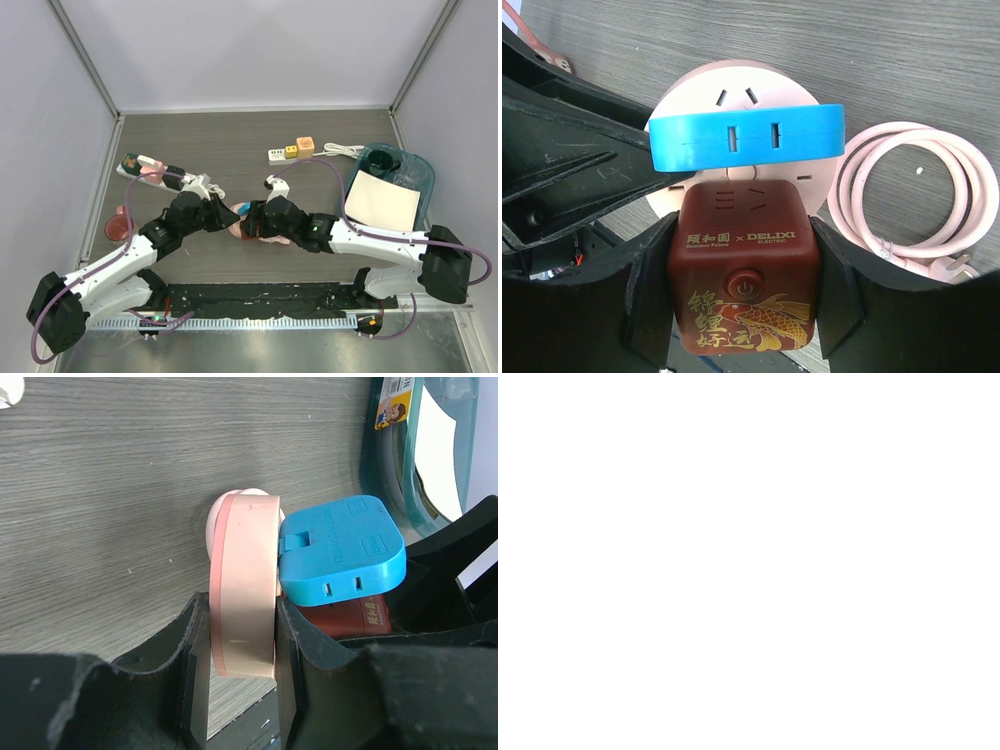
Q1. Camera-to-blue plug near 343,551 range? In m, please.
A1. 0.134

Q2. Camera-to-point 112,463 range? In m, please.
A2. 0.218

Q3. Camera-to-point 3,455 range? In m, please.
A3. 0.177

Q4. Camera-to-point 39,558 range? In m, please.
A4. 0.191

